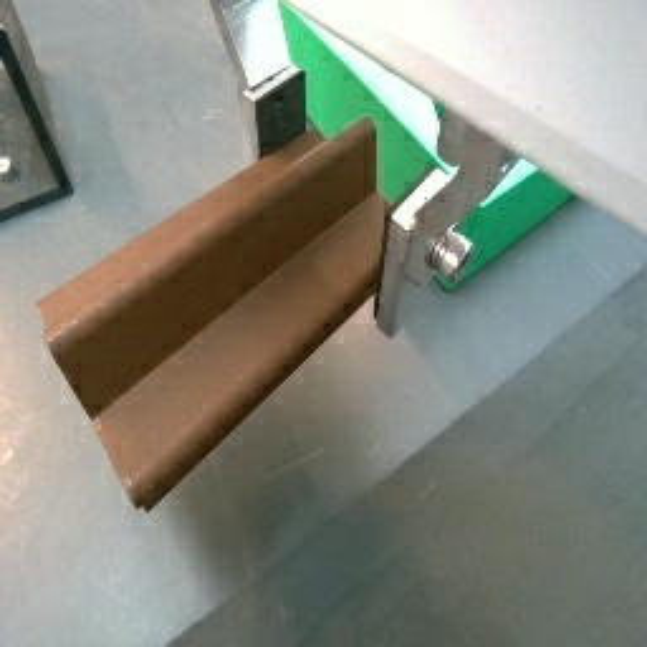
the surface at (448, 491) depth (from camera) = 145 mm
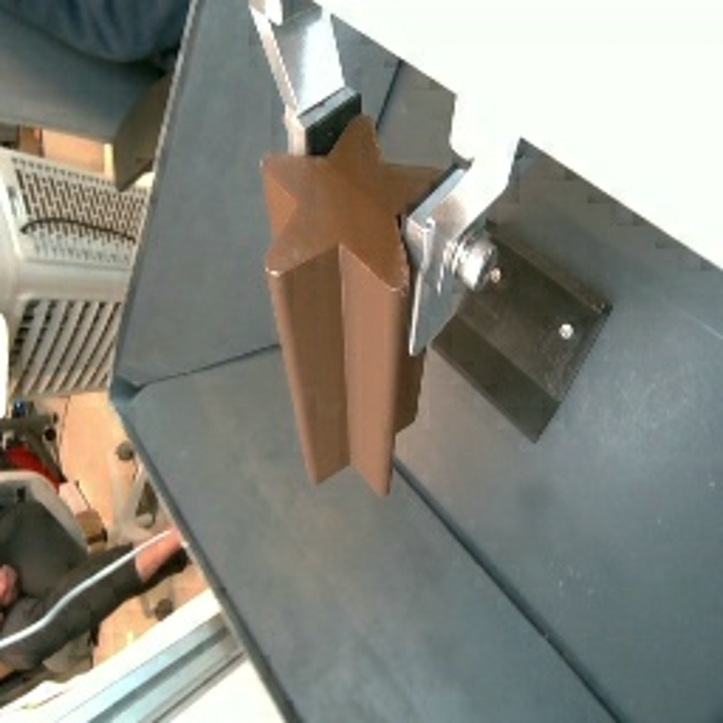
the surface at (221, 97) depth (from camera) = 479 mm
